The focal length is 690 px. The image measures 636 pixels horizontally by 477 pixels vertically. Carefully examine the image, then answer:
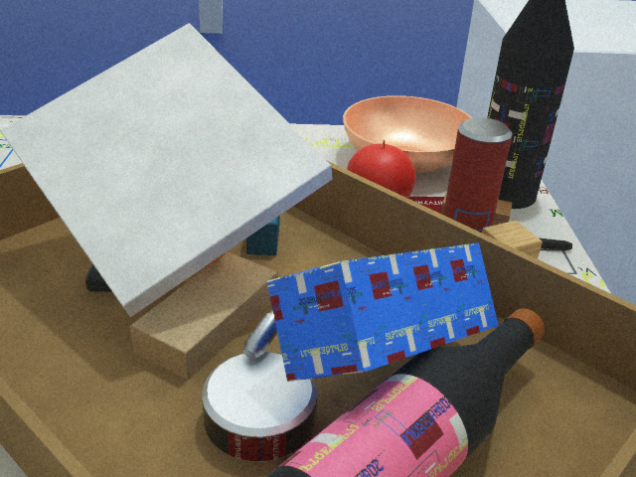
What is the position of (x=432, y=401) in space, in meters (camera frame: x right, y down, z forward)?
(0.075, 0.107, 0.456)

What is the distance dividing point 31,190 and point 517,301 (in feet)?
1.630

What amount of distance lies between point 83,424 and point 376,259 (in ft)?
0.834

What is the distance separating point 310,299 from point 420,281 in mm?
92

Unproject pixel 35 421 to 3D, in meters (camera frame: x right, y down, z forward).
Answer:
(-0.175, 0.114, 0.431)

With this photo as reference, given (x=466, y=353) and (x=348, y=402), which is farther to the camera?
(x=348, y=402)

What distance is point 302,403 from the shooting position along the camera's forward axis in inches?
19.76

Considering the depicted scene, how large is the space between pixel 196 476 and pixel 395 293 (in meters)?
0.190

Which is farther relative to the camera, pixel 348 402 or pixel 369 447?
pixel 348 402

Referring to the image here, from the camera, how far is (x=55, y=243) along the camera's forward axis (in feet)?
2.348

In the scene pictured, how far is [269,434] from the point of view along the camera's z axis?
1.580 feet

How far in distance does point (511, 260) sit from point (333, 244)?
198mm

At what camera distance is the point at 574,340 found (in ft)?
1.969

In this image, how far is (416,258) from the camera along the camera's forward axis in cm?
50.8

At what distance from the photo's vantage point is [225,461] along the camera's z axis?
49.9 cm

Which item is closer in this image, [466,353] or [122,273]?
[466,353]

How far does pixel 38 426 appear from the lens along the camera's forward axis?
42.7 cm

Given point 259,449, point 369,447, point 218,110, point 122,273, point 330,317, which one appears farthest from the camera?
point 218,110

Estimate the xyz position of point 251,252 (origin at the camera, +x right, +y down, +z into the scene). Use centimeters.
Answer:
(-6.8, 1.5, 71.3)

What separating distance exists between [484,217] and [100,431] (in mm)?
424

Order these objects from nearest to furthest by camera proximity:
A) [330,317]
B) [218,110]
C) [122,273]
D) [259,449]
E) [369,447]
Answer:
[369,447] → [330,317] → [259,449] → [122,273] → [218,110]

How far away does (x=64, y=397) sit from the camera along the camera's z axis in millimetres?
543

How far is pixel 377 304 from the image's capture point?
1.505 feet
